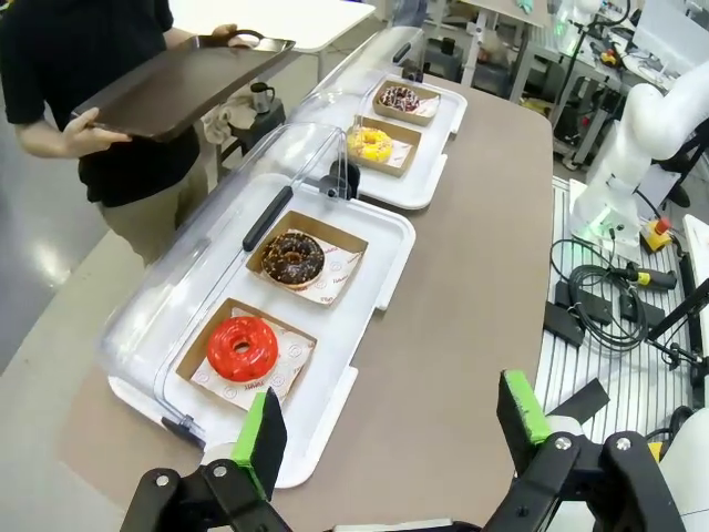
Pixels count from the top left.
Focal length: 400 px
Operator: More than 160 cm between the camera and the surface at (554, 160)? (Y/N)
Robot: Y
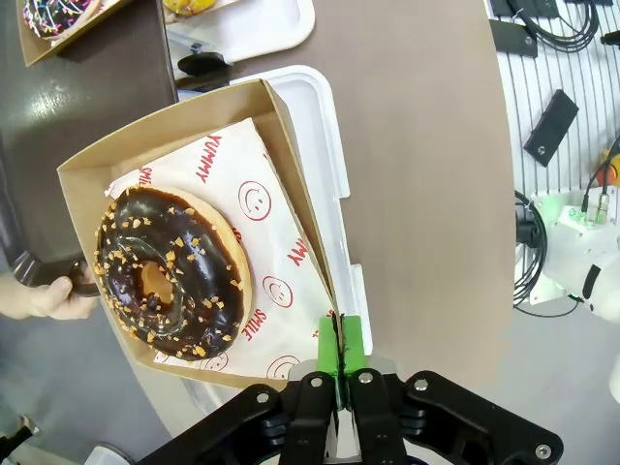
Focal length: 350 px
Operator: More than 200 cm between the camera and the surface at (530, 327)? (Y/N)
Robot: N
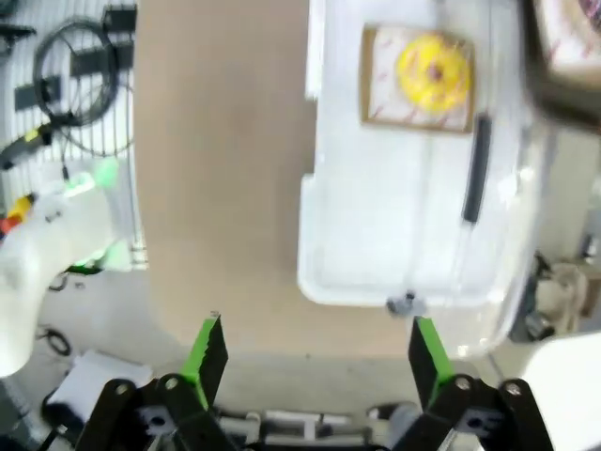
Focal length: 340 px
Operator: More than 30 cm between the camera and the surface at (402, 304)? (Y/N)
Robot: Y
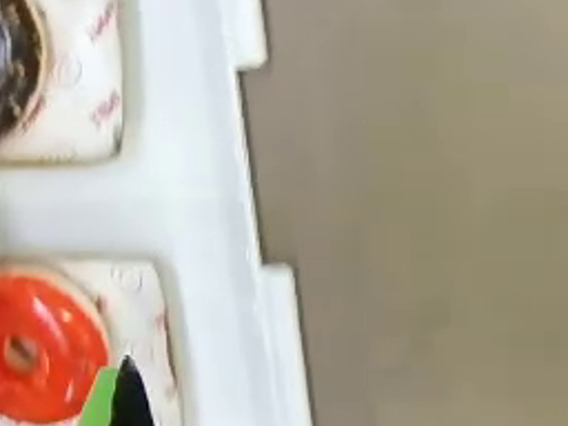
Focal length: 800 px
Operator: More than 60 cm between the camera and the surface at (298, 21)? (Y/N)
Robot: N
